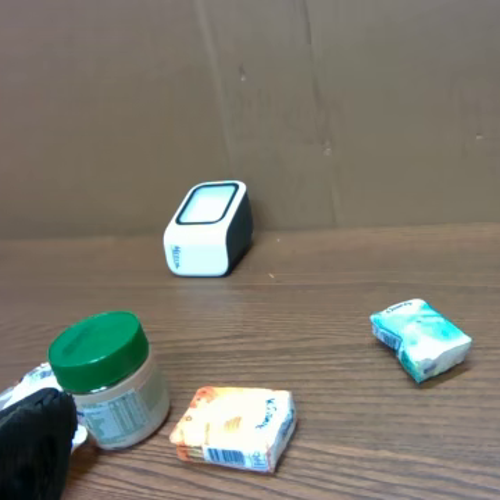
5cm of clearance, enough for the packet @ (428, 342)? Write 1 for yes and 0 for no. 0
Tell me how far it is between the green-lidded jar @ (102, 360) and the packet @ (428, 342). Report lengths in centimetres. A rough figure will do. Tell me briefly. They're about 24cm apart.
